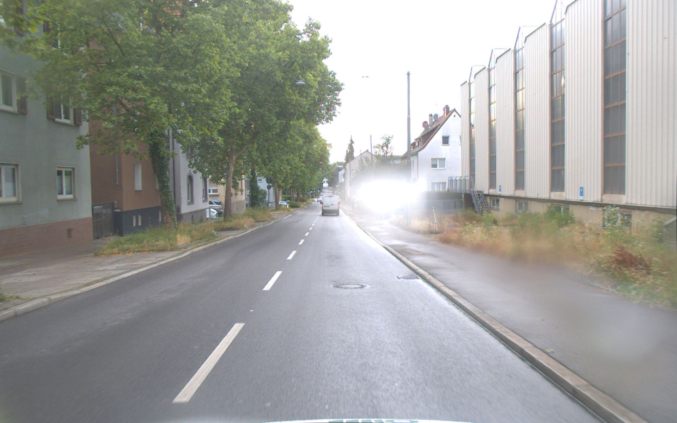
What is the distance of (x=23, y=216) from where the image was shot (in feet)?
69.6

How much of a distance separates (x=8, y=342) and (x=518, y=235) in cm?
1273

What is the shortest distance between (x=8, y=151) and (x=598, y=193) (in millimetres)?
23607

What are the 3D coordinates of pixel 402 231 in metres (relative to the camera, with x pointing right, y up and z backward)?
(3.06, -1.15, -29.55)

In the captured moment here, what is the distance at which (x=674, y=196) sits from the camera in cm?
1945

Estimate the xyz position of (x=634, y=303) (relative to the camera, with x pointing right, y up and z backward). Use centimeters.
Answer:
(415, -130, -814)

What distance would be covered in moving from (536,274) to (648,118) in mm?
12743

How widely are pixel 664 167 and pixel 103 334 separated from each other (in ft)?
64.0

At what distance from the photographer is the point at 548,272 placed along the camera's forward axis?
11613mm

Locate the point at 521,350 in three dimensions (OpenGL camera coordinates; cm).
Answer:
(194, -148, -622)

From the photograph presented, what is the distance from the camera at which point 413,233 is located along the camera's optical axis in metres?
28.3

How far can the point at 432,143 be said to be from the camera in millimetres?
70422

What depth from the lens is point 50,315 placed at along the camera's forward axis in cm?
820

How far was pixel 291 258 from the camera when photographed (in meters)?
16.3

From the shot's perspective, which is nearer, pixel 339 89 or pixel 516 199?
pixel 516 199

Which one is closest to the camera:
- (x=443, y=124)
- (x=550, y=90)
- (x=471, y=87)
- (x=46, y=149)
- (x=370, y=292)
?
(x=370, y=292)

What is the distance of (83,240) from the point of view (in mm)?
26284

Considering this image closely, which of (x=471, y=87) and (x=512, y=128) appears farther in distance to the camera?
(x=471, y=87)

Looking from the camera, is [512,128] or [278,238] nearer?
[278,238]

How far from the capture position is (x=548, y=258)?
11.8 m

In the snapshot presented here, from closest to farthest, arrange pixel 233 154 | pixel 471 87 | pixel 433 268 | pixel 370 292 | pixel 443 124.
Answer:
pixel 370 292
pixel 433 268
pixel 233 154
pixel 471 87
pixel 443 124

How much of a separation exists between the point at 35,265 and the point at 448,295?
12.8 m

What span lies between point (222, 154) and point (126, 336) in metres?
31.7
